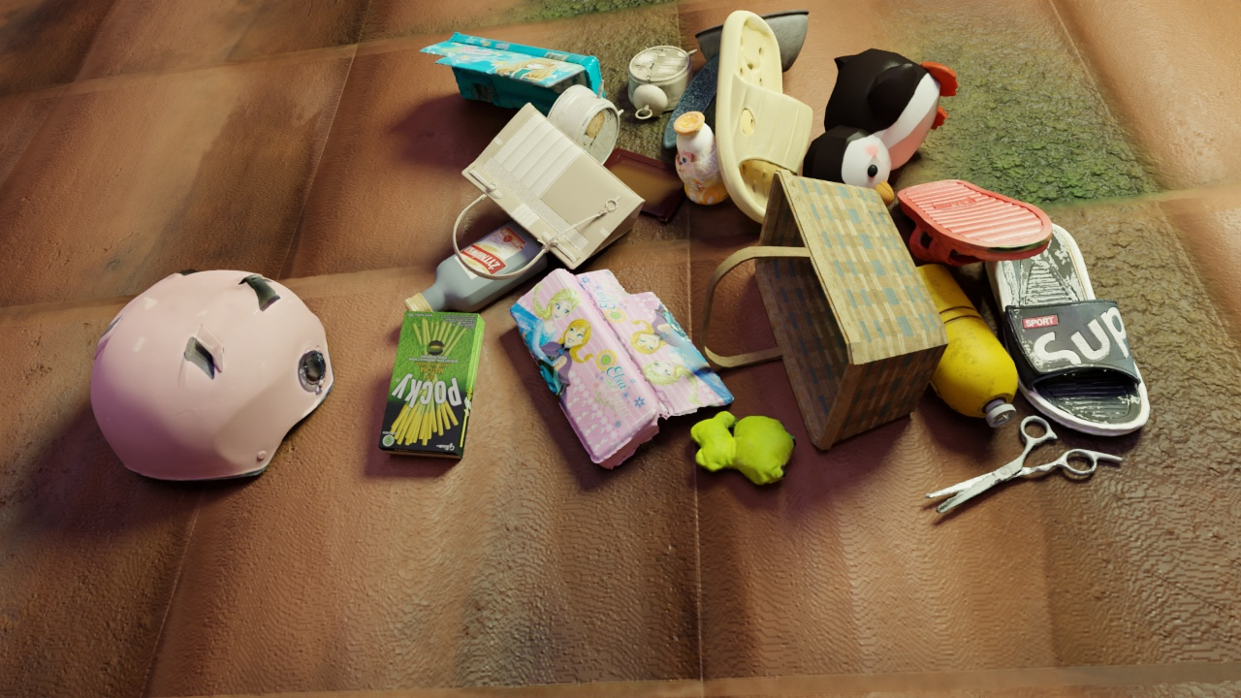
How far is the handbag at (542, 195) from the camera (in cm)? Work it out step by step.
Opposite edges: (496, 135), (619, 238)
Actual span ≈ 17.9 cm
Span in the image = √((619 − 496)² + (238 − 135)²) = 160 px
Focal length ≈ 890 px
Distance from the camera = focal length × actual span / span in the image = 890 × 17.9 / 160 = 99.6 cm
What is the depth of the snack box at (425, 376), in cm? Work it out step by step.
Opposite edges: (445, 311), (420, 455)
Actual span ≈ 14.9 cm
Span in the image = √((445 − 420)² + (455 − 311)²) = 146 px
Distance from the camera = focal length × actual span / span in the image = 890 × 14.9 / 146 = 90.8 cm
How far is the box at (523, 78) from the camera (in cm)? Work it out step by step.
Opposite edges: (420, 50), (602, 82)
Actual span ≈ 23.9 cm
Span in the image = √((602 − 420)² + (82 − 50)²) = 185 px
Distance from the camera = focal length × actual span / span in the image = 890 × 23.9 / 185 = 115.0 cm
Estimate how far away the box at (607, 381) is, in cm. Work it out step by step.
Opposite edges: (555, 269), (651, 438)
Actual span ≈ 19.8 cm
Span in the image = √((651 − 555)² + (438 − 269)²) = 194 px
Distance from the camera = focal length × actual span / span in the image = 890 × 19.8 / 194 = 90.8 cm
